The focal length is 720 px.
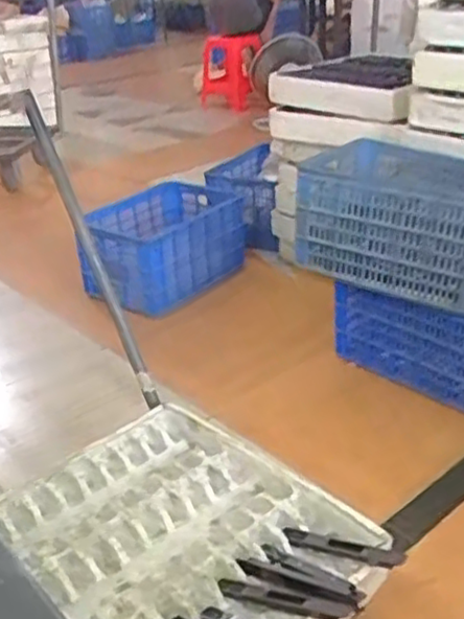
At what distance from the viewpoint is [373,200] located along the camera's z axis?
1.615 meters

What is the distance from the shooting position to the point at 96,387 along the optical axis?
1.809m

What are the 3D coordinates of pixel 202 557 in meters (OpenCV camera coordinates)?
(-0.044, 0.367, 1.064)

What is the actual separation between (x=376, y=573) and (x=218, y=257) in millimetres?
1284

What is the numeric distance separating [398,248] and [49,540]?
0.920 m

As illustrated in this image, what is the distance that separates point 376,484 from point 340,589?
48.9cm

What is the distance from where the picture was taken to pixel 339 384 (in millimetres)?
1759

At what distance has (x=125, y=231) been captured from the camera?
84.92 inches

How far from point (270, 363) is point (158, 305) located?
1.250 feet

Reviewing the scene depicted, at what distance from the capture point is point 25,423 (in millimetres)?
1707

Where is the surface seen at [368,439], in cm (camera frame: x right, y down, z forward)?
(29.6, 28.3, 156.7)

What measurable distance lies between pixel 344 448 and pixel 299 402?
0.195 meters

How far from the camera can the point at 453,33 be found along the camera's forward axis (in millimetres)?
1671

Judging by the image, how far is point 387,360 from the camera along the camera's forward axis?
1.712m

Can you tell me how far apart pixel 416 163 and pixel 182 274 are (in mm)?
725

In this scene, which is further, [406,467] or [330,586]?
[406,467]

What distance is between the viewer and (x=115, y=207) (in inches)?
82.81

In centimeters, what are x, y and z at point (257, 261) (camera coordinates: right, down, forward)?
(7.9, -14.6, 220.9)

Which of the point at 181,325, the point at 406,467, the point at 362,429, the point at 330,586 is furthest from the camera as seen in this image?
the point at 181,325

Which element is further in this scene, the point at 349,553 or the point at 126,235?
the point at 126,235

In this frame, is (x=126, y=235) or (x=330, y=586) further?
(x=126, y=235)

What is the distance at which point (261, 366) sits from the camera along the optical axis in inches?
73.35

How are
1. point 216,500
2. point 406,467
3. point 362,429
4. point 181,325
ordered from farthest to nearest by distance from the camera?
1. point 181,325
2. point 362,429
3. point 406,467
4. point 216,500
